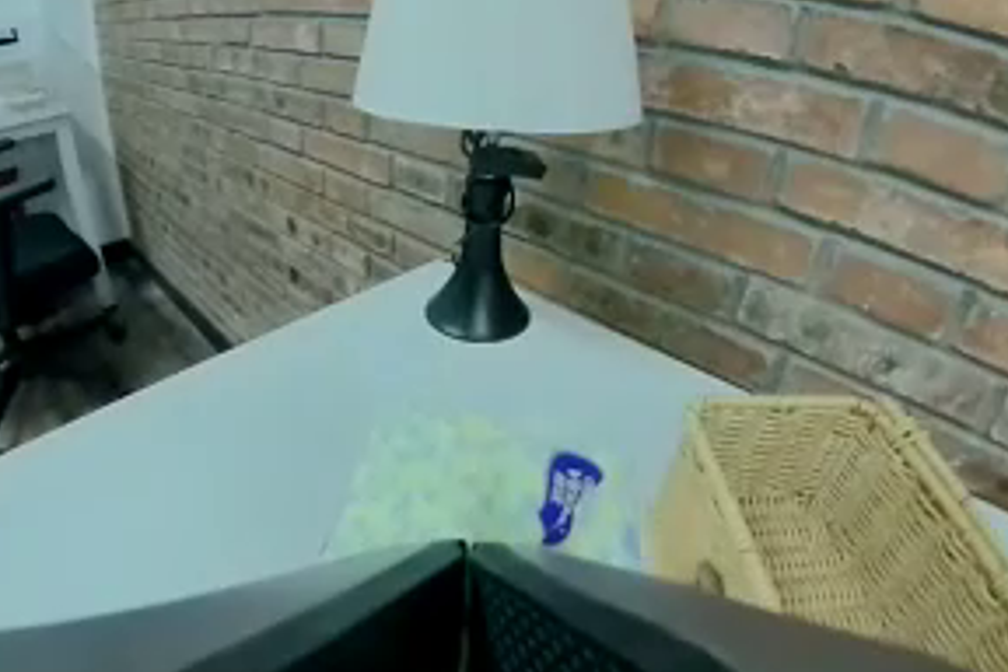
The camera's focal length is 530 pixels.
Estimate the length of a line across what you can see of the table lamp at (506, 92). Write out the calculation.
Real size ≈ 17.8 cm
Endpoints: (363, 108), (634, 78)
Size in the image = sqrt((634 - 363)^2 + (108 - 78)^2) = 273 px
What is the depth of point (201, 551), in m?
0.262
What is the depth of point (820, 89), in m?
0.360
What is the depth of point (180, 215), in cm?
148.6
